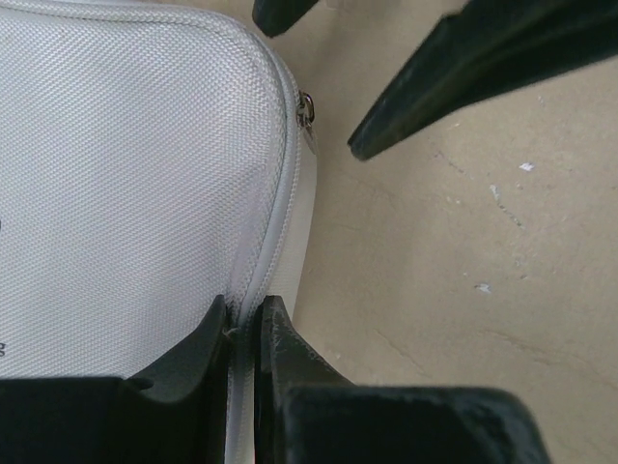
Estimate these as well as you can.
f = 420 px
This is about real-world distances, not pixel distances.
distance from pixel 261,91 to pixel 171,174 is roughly 4.2 centimeters
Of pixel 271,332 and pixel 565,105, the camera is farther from pixel 565,105.
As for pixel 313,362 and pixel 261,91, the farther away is pixel 261,91.
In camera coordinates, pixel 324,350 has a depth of 24.5 centimeters.
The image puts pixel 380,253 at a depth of 24.3 centimeters.
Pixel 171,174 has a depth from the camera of 14.2 centimeters.
